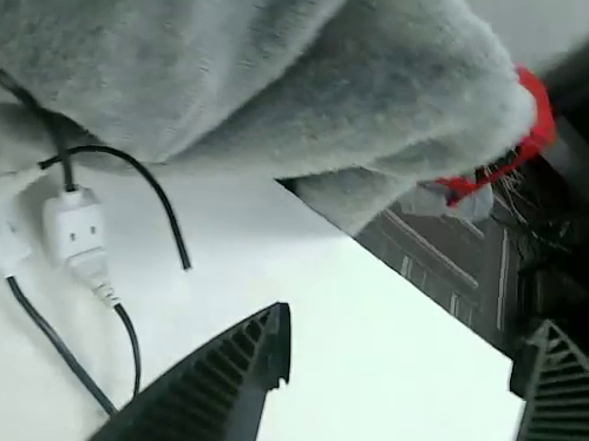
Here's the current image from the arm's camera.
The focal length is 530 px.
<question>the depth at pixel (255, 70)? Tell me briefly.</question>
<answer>From the lens, pixel (255, 70) is about 10.3 inches away.</answer>
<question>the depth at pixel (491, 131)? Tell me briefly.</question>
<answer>From the lens, pixel (491, 131) is about 10.9 inches away.</answer>
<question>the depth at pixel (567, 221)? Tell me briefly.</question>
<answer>From the lens, pixel (567, 221) is about 70.8 inches away.</answer>
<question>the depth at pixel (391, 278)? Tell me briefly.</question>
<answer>From the lens, pixel (391, 278) is about 20.3 inches away.</answer>
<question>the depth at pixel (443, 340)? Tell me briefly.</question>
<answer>From the lens, pixel (443, 340) is about 20.7 inches away.</answer>
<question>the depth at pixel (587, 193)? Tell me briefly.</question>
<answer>From the lens, pixel (587, 193) is about 74.4 inches away.</answer>
